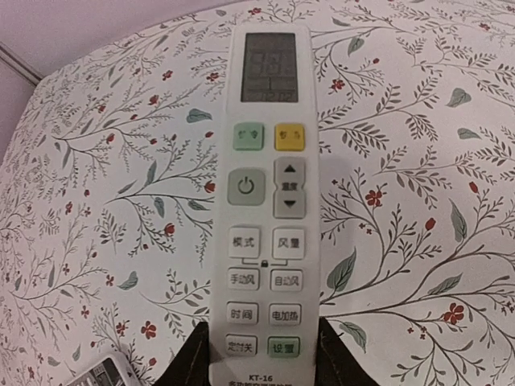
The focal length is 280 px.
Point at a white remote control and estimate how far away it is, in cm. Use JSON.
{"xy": [263, 313], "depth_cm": 7.9}
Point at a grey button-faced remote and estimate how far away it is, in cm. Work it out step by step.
Position in the image: (245, 189)
Edges: (246, 168), (246, 205)
Apparent size = 205 − 168 = 37 px
Physical size ≈ 1.2 cm
Distance from the camera = focal length × physical size / apparent size = 280 × 1.2 / 37 = 9.1 cm
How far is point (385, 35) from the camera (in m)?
0.241
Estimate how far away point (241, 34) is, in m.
0.104
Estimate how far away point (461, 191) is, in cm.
17.1
